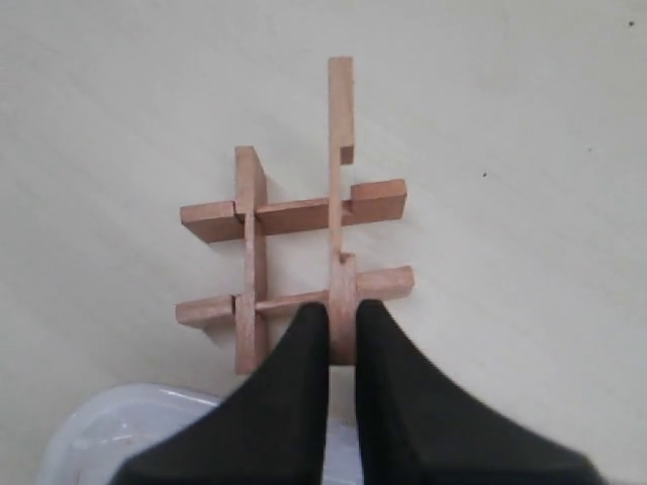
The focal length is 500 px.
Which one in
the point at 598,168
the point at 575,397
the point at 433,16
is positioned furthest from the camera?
the point at 433,16

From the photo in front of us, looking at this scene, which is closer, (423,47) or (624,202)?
(624,202)

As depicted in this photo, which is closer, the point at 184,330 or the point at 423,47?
the point at 184,330

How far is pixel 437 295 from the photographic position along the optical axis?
0.574 ft

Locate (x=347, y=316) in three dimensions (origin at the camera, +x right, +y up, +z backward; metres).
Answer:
(0.006, -0.021, -0.112)

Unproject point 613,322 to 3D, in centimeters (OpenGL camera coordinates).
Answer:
(9.8, -3.4, -16.9)

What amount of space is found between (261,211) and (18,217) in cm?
10.1

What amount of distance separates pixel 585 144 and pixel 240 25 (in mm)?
146

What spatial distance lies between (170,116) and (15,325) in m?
0.096

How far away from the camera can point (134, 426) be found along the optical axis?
0.165 metres

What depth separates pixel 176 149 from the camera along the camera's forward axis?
0.198m

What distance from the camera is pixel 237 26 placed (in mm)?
213

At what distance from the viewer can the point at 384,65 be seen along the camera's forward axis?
20.3 centimetres

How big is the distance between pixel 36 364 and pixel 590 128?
0.219m

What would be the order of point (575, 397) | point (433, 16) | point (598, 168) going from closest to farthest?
point (575, 397) → point (598, 168) → point (433, 16)

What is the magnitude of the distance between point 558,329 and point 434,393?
11.4 cm

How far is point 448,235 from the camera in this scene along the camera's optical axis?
7.11 inches

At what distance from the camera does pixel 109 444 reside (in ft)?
0.541

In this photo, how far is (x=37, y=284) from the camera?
7.31 inches

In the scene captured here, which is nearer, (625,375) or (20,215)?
(625,375)

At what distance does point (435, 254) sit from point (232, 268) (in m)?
0.074

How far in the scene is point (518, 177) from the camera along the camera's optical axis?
0.185 metres

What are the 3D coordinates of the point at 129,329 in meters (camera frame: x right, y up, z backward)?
(-0.069, -0.038, -0.179)
